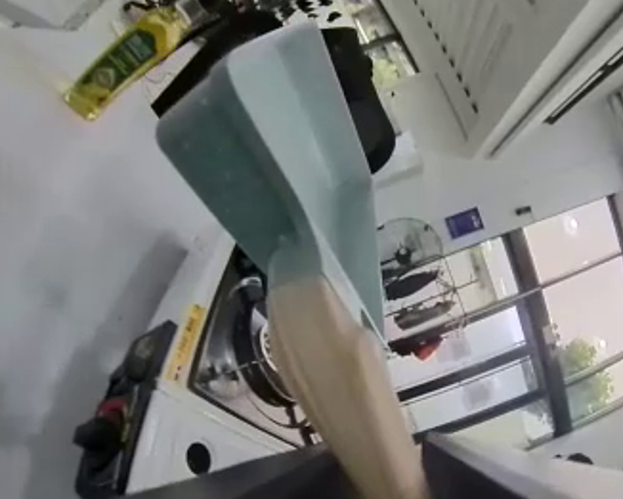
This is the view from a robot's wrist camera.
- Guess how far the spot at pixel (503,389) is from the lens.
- Roughly 3.23 metres.
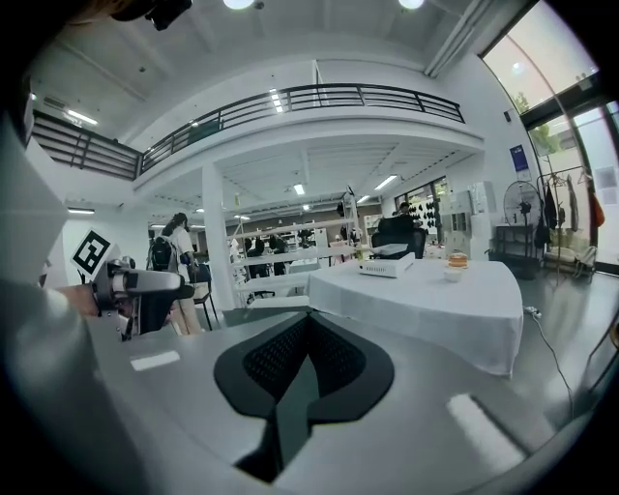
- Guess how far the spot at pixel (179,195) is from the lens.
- Roughly 3.08 metres.
